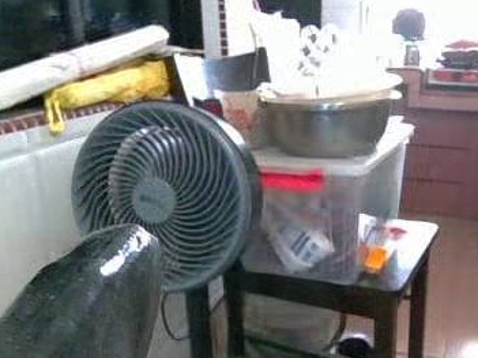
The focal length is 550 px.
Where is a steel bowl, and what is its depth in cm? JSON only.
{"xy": [315, 128], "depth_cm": 98.6}
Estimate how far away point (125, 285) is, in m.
0.081
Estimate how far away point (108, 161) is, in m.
0.732
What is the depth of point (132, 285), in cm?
8.4
